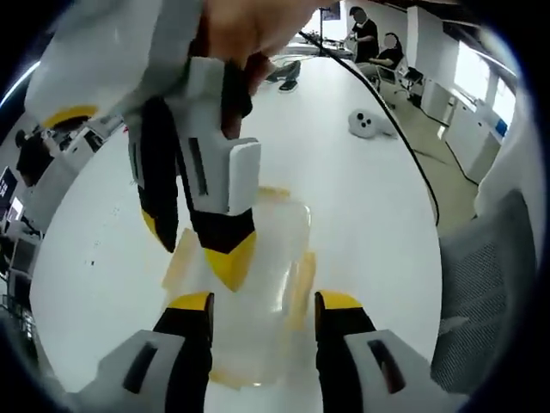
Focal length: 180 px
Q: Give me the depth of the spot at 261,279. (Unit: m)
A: around 0.199 meters
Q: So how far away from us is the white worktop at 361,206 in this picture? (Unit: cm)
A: around 24.1 centimeters
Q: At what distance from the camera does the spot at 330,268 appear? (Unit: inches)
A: around 7.8 inches
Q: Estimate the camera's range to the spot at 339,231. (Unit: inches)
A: around 8.8 inches
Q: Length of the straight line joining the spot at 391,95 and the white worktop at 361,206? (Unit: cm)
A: around 373.3 centimeters
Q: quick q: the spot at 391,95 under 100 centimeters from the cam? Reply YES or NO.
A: NO
